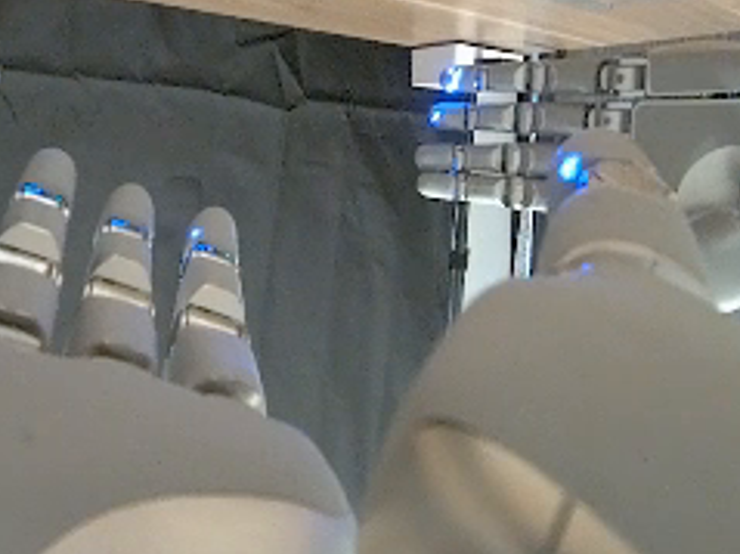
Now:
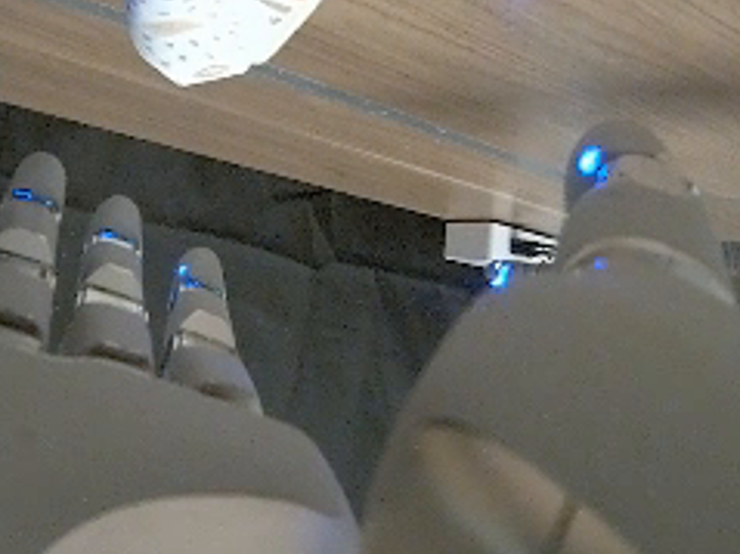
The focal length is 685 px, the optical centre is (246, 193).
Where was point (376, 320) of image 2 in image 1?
[349, 154]
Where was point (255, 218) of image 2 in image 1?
[223, 65]
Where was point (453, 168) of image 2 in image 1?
out of view
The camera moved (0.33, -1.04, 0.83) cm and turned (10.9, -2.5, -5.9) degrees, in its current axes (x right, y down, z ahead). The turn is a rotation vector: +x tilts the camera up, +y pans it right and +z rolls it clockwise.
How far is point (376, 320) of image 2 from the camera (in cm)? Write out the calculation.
In image 1: (349, 154)
Lens distortion: small, but non-square pixels can throw off triangulation
Depth by eye ~ 85.8 cm
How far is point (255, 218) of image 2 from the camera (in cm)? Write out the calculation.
In image 1: (223, 65)
Lens distortion: small, but non-square pixels can throw off triangulation
Depth by eye ~ 77.5 cm
